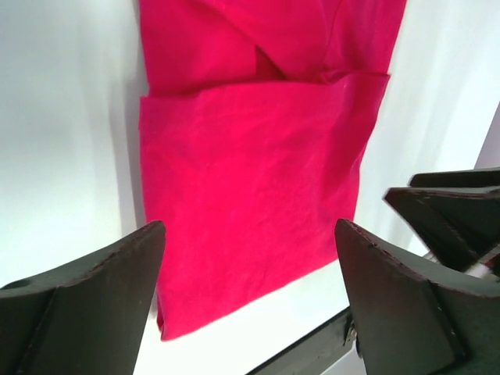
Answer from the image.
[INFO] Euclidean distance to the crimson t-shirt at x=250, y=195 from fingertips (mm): 105
